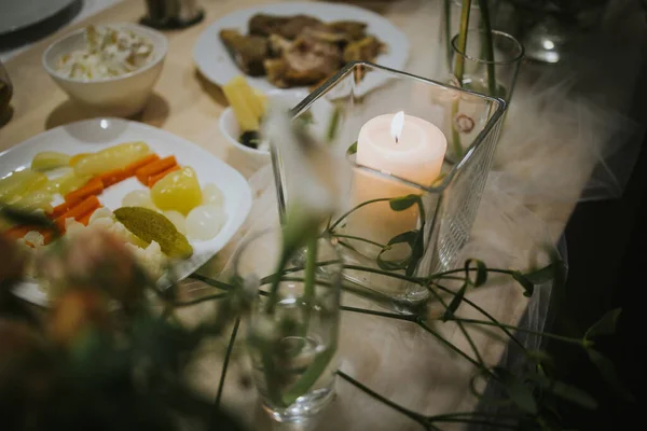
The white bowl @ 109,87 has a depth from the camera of 77.1 cm.
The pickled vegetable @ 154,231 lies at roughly 65.1 cm from the camera.
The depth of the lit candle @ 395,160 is 58.7 cm.
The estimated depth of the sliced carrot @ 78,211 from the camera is 69.6 cm.
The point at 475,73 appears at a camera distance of 74.9 cm.
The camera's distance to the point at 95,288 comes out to 39.4 cm.
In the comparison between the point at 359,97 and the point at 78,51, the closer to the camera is the point at 359,97.
